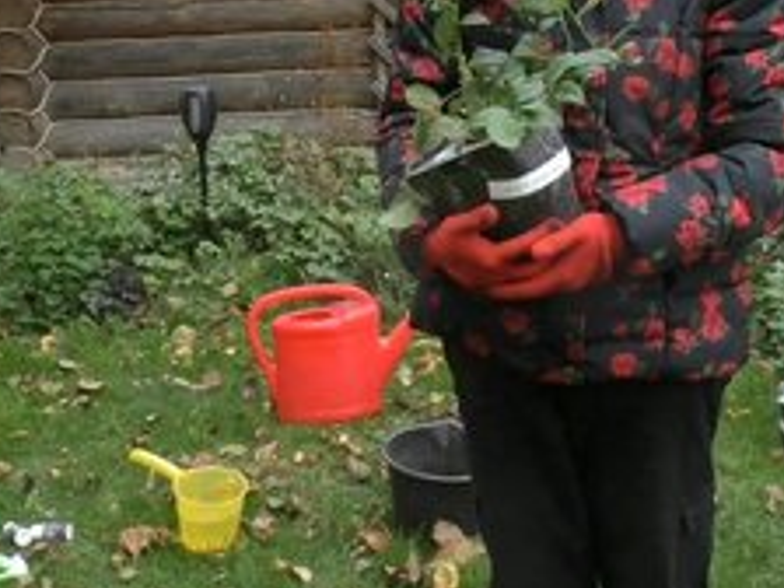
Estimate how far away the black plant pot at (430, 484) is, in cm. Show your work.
Endpoints: (424, 422), (424, 536)
Real size ≈ 28.3 cm
Size in pixels = 536 − 422 = 114 px
Focal length ≈ 1480 px
Depth = focal length × real size ÷ size in pixels = 1480 × 28.3 ÷ 114 = 367.4 cm
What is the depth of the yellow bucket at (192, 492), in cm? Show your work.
Endpoints: (127, 459), (250, 485)
Real size ≈ 31.5 cm
Size in pixels = √((250 − 127)² + (485 − 459)²) = 126 px
Depth = focal length × real size ÷ size in pixels = 1480 × 31.5 ÷ 126 = 370.0 cm
